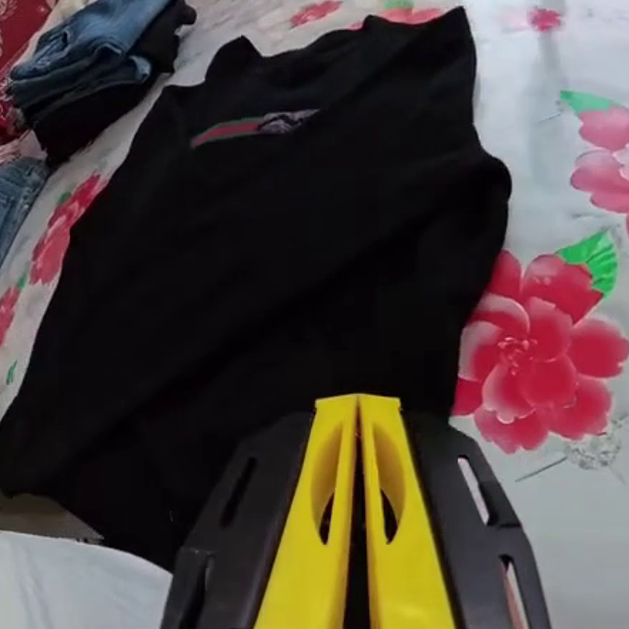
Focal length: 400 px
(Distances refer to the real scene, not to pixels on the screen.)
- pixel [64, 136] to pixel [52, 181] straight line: 0.105 m
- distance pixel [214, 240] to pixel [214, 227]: 0.016 m
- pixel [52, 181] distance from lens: 0.795 m
